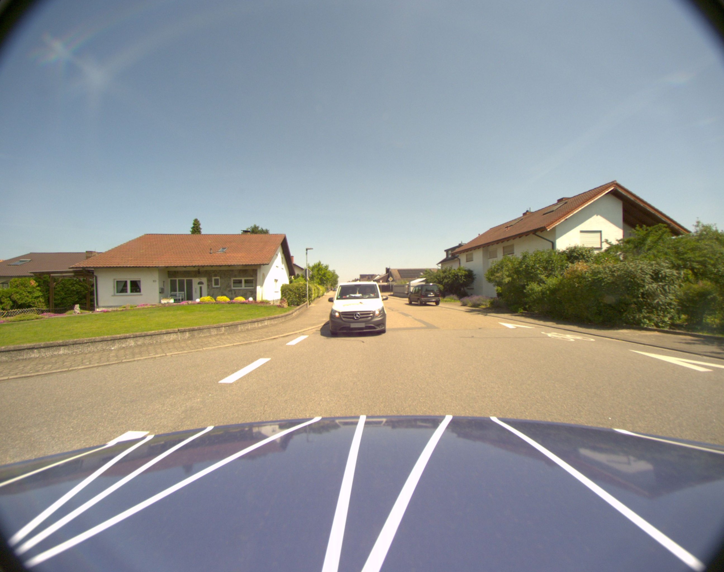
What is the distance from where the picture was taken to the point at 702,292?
832 cm

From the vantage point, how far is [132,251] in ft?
74.3

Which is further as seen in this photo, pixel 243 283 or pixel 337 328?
pixel 243 283

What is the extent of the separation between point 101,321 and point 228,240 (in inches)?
582

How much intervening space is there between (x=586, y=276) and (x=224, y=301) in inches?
878

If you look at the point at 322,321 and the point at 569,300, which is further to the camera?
the point at 322,321

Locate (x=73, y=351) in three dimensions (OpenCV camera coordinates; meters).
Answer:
(-7.13, 1.54, 6.26)

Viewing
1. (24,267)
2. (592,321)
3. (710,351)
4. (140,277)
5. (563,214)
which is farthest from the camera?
(24,267)

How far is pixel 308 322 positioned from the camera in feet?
42.5

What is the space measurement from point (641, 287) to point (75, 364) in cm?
1580

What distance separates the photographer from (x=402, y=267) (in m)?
76.3

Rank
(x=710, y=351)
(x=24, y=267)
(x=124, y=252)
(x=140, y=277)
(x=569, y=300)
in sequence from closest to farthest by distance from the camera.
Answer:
1. (x=710, y=351)
2. (x=569, y=300)
3. (x=140, y=277)
4. (x=124, y=252)
5. (x=24, y=267)

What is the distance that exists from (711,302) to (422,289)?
45.2 ft

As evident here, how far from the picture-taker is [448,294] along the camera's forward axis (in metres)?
25.5

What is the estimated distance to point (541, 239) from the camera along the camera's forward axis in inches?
750

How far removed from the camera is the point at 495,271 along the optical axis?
1451 cm

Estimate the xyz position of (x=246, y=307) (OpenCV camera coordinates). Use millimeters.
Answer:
(-8649, 1385, 18744)

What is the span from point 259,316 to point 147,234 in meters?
21.5

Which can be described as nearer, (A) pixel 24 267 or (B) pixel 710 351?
(B) pixel 710 351

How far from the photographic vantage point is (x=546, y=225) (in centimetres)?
1742

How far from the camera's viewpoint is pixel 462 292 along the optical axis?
25.9 metres

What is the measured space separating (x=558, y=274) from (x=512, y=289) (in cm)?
215

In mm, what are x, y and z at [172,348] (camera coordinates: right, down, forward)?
(-5466, 1720, 7287)
